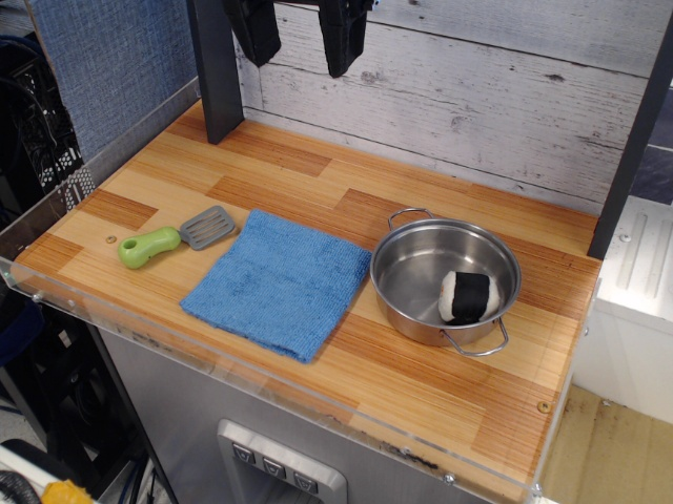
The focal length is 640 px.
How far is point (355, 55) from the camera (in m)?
0.372
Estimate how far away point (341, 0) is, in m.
0.326
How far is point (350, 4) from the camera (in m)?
0.334
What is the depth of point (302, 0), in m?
0.347
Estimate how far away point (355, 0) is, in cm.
33.1
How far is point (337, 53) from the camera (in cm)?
35.0
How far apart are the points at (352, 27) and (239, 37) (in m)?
0.068
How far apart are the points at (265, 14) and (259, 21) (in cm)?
0.8
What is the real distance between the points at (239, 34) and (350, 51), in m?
0.067
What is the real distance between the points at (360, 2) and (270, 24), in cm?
7.7
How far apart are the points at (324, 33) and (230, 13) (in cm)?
6.1
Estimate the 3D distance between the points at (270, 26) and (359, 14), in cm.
6.3
